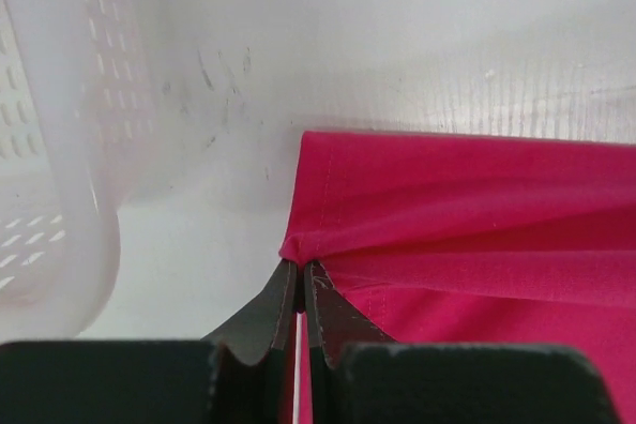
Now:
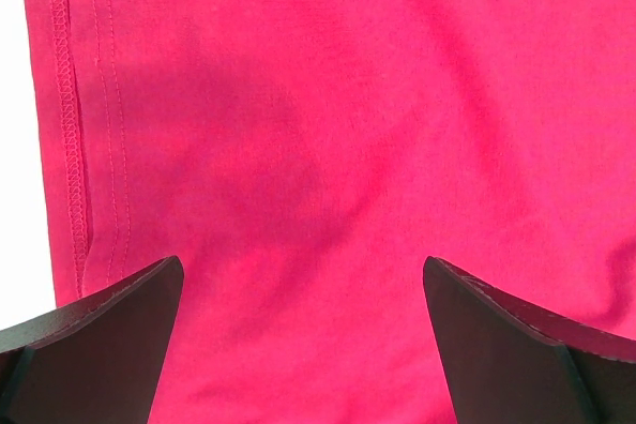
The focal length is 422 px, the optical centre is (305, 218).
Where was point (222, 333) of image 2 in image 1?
out of view
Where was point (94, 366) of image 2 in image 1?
on the gripper
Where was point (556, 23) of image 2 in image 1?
out of view
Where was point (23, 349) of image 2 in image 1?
on the gripper
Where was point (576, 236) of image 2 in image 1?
out of view
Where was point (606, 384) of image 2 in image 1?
on the gripper
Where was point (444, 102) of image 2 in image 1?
out of view
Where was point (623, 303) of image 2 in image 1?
out of view
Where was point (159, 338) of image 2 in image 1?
on the gripper
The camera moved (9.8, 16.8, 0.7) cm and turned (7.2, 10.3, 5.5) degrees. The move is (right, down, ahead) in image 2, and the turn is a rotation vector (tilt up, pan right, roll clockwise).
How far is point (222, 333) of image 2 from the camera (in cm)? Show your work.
In image 1: out of view, so can't triangulate
Depth by eye ≈ 22.6 cm
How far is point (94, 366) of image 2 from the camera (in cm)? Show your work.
In image 1: it moves with the camera, so can't triangulate
Depth by eye ≈ 8.9 cm
